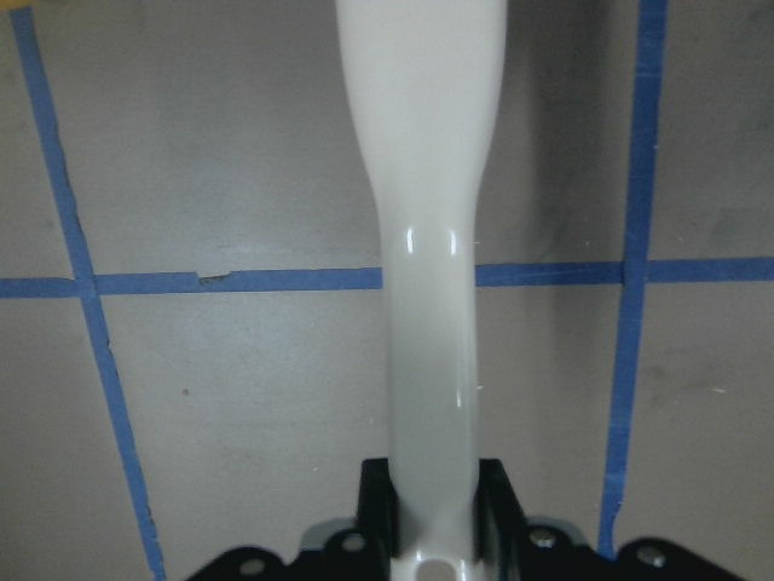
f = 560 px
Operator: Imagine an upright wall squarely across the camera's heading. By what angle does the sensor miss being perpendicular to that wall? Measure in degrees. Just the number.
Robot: 21
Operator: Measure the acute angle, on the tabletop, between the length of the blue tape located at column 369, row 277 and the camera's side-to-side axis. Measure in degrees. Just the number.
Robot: 3
